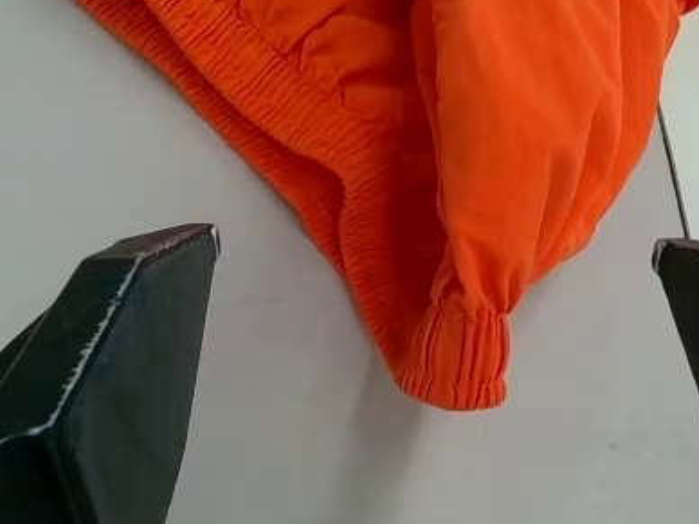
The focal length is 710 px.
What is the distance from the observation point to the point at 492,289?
165 millimetres

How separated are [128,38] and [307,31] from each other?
0.05 meters

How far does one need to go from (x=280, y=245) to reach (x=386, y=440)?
62 mm

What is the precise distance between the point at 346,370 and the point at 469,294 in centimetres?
5.3

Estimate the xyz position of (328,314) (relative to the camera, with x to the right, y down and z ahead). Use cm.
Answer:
(-0.6, 1.4, 20.3)

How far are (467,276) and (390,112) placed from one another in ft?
0.19

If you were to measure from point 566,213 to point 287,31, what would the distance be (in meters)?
0.09

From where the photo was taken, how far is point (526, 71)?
0.549ft

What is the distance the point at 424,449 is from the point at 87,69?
137 mm

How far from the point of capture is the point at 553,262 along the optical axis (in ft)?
0.63

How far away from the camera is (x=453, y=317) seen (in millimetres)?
164

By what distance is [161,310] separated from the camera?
0.08m

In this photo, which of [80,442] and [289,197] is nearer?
[80,442]

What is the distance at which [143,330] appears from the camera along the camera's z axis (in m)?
0.07

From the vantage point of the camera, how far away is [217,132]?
0.636 feet

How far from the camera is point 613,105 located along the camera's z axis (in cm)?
18.8

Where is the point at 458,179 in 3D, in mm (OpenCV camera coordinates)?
(24, -19, 157)

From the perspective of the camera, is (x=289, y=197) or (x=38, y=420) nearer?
(x=38, y=420)

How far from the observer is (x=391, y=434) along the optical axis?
0.20 meters

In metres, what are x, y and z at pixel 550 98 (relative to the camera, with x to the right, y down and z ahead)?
(0.049, -0.040, 0.170)
